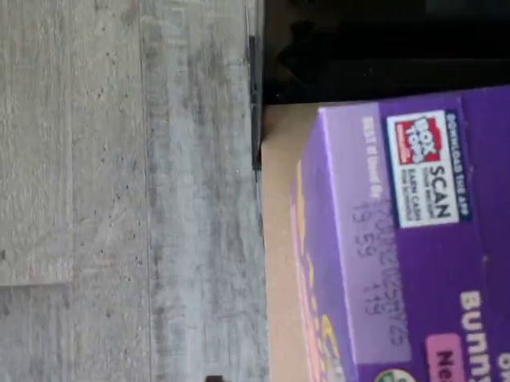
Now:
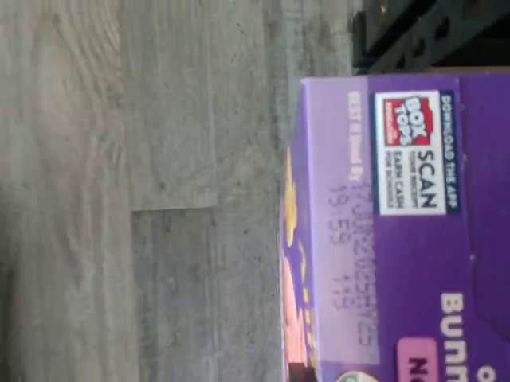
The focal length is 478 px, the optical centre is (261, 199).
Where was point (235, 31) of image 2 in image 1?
[103, 61]
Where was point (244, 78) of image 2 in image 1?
[113, 117]
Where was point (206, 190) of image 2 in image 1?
[59, 259]
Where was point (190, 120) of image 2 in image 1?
[42, 170]
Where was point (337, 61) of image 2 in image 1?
[232, 96]
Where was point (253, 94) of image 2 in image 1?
[124, 137]
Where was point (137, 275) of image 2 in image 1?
out of view
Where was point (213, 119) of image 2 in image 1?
[71, 169]
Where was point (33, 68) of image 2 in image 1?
out of view
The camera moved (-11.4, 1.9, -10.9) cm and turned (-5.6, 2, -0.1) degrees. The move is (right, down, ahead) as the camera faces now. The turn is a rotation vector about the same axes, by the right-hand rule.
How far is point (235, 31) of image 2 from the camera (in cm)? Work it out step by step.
In image 1: (103, 61)
Lens distortion: small
Without the rotation = (103, 61) rotated by (5.6, -2, 0.1) degrees = (79, 6)
Parallax in x = 79 - 235 = -156 px
Pixels from centre = 79 - 261 = -182 px
Depth = (focal length * move right - pixels from centre * move ahead) / parallax = (478 * (-11.4) - (-182) * (-10.9)) / (-156) = (-5449.2 - 1983.8) / (-156) = -7433 / (-156) = 47.6 cm
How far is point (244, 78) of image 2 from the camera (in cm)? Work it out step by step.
In image 1: (113, 117)
Lens distortion: small
Without the rotation = (113, 117) rotated by (5.6, -2, 0.1) degrees = (91, 66)
Parallax in x = 91 - 244 = -153 px
Pixels from centre = 91 - 261 = -170 px
Depth = (focal length * move right - pixels from centre * move ahead) / parallax = (478 * (-11.4) - (-170) * (-10.9)) / (-153) = (-5449.2 - 1853) / (-153) = -7302.2 / (-153) = 47.7 cm
